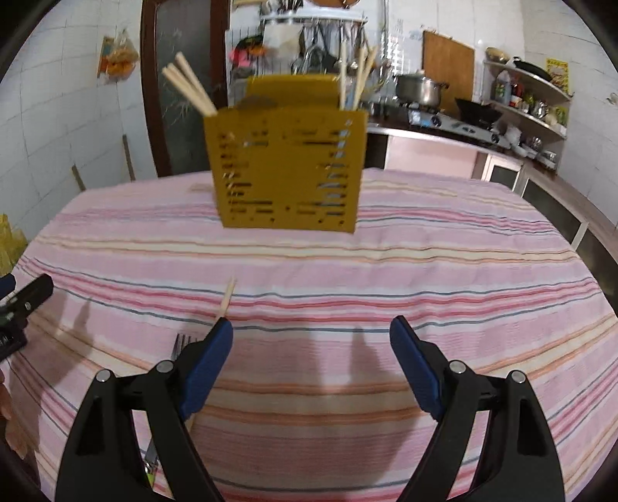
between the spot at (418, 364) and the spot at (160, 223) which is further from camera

the spot at (160, 223)

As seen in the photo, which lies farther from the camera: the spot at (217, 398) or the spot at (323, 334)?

the spot at (323, 334)

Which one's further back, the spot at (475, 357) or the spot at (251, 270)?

the spot at (251, 270)

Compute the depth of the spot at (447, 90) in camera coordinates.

around 111.3 cm

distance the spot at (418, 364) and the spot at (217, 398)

around 11.6 cm

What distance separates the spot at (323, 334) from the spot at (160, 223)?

around 25.0 cm

